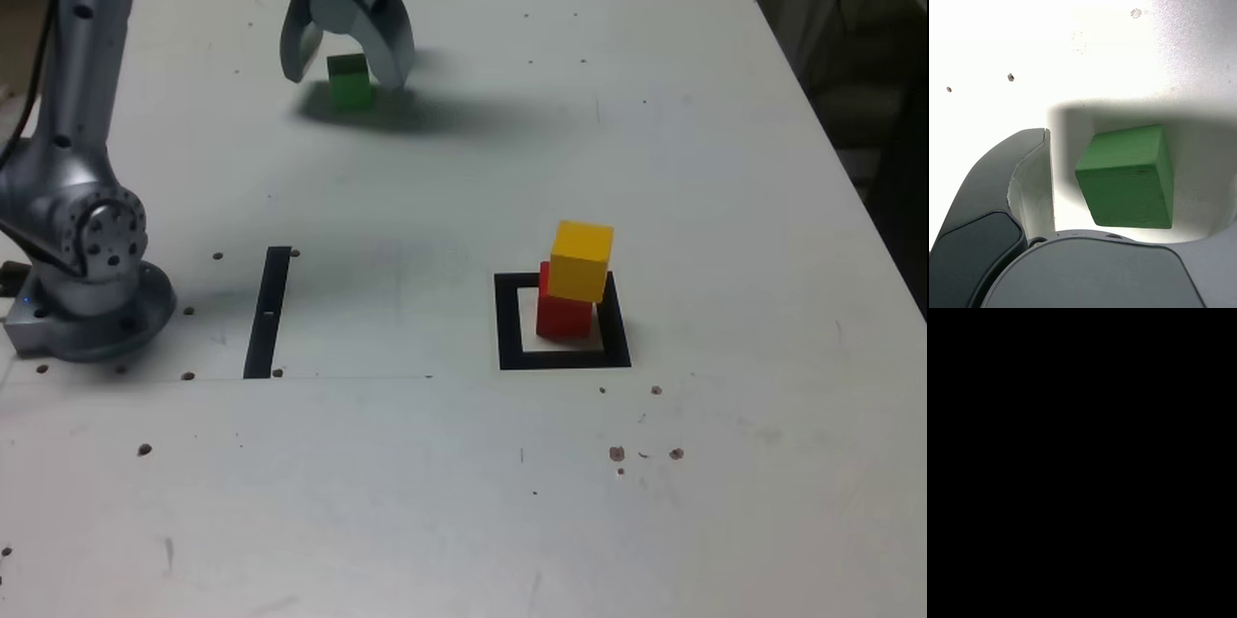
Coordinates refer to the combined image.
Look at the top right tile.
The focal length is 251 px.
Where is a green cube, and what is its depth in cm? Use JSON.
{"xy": [1126, 176], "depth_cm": 11.7}
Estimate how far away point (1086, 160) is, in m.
0.135
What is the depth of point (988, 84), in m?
0.171
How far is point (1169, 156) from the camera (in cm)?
14.4
